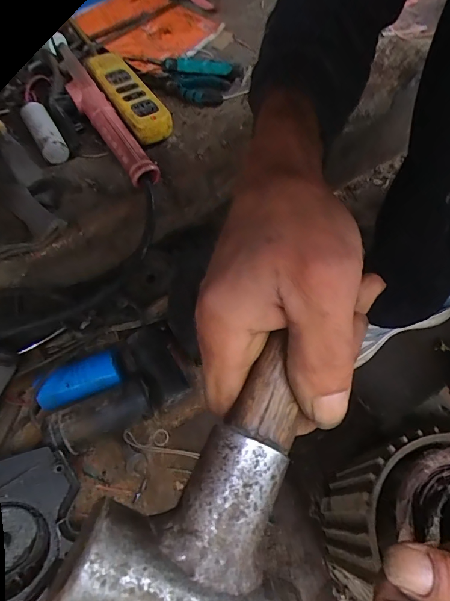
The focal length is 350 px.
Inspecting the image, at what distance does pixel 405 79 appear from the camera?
0.596 m

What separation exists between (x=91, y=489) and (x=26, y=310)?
22.9 cm

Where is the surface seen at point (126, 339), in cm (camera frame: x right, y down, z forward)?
(-13.6, 5.4, 48.5)

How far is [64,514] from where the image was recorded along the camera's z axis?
37.2 cm

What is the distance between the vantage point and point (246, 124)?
52.8 centimetres

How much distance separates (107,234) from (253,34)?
558 millimetres

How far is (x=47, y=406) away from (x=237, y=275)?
411 mm

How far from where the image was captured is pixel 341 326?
0.136 meters

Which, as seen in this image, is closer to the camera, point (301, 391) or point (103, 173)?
point (301, 391)

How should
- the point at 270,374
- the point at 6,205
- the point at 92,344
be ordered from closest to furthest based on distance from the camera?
the point at 270,374 < the point at 6,205 < the point at 92,344

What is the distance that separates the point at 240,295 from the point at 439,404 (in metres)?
0.284

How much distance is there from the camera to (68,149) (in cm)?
49.1

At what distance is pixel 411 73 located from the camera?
0.603 m

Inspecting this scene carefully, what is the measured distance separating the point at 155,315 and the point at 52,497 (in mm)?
253

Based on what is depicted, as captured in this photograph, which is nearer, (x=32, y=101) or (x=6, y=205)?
(x=6, y=205)

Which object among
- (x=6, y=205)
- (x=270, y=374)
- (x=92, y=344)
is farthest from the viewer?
(x=92, y=344)

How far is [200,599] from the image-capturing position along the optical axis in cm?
11.9

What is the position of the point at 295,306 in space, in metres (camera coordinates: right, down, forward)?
(0.028, 0.002, 0.140)

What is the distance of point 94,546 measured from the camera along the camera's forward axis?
0.114 metres

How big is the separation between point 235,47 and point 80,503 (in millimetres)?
773

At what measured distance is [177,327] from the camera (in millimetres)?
475

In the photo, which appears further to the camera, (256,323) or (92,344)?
(92,344)

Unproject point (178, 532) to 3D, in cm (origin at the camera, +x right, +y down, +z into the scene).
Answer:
(-1.7, 8.5, 12.8)
